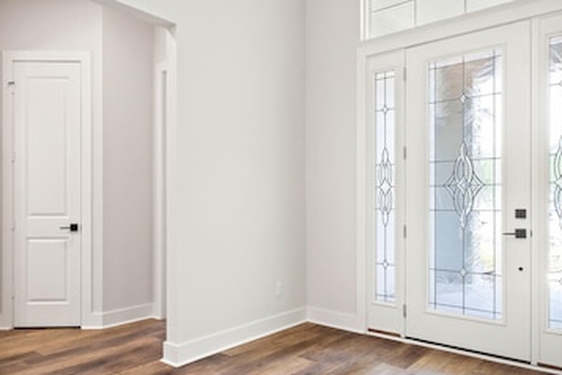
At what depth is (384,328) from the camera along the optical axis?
400cm

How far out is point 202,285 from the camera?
344 cm

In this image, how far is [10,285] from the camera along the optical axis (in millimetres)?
4164

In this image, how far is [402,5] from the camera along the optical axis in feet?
13.4

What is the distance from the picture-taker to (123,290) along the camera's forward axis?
14.5 feet

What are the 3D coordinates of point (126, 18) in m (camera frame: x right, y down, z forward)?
(-1.59, -1.73, 4.53)

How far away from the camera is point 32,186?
4.24 metres

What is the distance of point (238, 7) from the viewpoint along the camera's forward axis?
12.6 feet

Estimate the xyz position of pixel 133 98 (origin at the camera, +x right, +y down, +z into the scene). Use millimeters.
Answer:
(-1565, -931, 4623)

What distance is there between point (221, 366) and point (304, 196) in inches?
75.9

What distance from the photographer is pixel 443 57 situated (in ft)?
12.3

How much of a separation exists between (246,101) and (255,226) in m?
1.09

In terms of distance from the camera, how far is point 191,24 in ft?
11.2

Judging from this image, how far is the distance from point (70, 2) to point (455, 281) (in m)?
4.40

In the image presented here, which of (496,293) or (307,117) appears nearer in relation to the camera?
(496,293)

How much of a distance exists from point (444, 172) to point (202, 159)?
1.96 metres

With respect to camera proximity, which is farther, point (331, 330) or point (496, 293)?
point (331, 330)

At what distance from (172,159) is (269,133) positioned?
1.13 meters

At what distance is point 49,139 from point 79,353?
6.90 feet

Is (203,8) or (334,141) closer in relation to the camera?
(203,8)

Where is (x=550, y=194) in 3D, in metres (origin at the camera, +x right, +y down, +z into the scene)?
(1.88, 0.05, 3.27)
